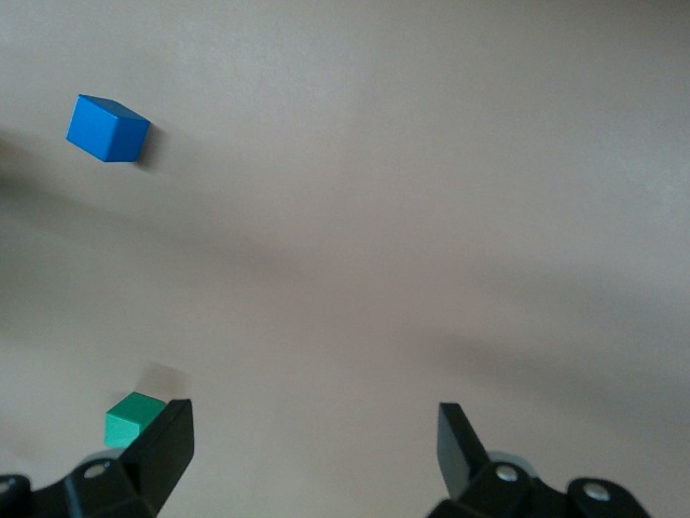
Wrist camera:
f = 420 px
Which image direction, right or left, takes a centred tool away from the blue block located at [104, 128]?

right

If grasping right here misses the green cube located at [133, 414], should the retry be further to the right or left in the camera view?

left

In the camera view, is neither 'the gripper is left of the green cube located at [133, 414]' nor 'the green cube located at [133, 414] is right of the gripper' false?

no

